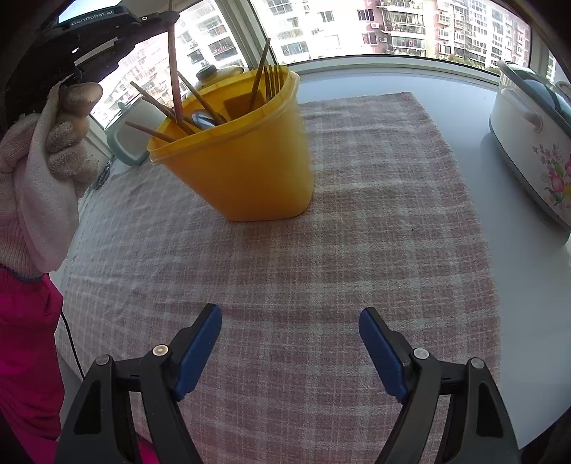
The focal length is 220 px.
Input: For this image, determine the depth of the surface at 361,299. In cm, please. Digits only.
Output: 19.3
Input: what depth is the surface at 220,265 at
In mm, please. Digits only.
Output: 254
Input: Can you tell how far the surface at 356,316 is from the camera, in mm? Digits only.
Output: 188
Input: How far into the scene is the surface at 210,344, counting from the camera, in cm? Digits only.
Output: 9.2
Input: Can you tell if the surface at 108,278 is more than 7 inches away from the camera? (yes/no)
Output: Yes.
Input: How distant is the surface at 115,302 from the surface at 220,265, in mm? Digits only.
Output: 240
